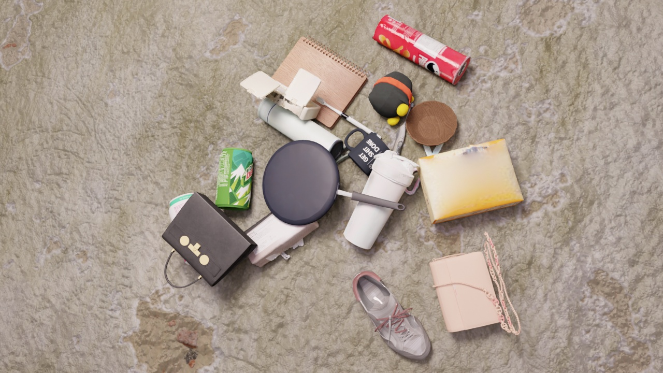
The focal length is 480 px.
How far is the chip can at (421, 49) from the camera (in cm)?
113.6
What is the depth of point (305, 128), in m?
1.12
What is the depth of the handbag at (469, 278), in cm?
96.5
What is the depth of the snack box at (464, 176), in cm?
104.4
